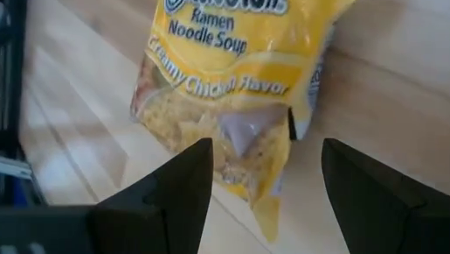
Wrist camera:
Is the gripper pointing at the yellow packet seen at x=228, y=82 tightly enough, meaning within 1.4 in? yep
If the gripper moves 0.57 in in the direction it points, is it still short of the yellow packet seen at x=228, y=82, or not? yep
